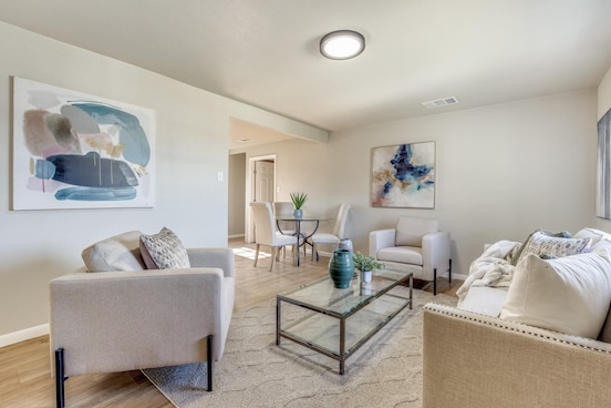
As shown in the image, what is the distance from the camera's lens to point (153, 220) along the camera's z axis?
108 inches

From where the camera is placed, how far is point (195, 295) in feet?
4.92

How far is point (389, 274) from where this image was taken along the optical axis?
8.70 feet

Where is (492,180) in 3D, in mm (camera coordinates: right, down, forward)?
(2345, -304, 3571)

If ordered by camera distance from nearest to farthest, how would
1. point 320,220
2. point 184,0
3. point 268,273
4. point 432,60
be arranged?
point 184,0
point 432,60
point 268,273
point 320,220

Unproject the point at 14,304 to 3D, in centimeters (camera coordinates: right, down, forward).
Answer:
(-209, 72, 203)

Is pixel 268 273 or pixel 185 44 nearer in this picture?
pixel 185 44

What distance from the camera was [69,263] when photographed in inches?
88.7

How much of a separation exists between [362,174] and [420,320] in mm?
2702

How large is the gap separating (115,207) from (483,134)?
13.8 feet

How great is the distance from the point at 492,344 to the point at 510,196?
3.24m

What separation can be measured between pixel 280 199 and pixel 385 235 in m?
2.72

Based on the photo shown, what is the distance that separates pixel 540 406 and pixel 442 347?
271 mm

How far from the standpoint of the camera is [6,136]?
6.44ft

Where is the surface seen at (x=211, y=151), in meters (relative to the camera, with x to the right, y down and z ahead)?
(-1.08, -0.61, 3.24)

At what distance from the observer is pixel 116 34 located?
2.07 metres

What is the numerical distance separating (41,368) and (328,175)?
4.23 m

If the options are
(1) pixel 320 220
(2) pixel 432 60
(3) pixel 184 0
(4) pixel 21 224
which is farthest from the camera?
(1) pixel 320 220

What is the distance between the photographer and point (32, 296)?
2.11 meters

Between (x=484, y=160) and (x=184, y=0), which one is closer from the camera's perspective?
(x=184, y=0)

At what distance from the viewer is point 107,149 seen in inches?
94.7

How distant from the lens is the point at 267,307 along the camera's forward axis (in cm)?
266

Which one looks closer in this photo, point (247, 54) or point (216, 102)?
point (247, 54)
